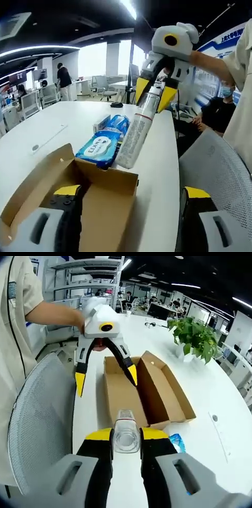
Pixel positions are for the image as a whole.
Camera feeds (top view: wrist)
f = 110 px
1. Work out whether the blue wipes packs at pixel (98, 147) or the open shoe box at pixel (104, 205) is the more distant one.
My answer is the blue wipes packs.
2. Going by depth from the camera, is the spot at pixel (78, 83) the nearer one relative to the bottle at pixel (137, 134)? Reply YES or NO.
NO
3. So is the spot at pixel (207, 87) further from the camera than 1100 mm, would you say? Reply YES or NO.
YES
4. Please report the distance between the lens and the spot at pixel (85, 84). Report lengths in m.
The spot at pixel (85, 84) sits about 4.128 m away.
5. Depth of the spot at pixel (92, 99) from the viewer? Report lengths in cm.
380.2 cm from the camera.
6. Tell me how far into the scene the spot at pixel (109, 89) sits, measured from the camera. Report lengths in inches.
It's 135.9 in away.
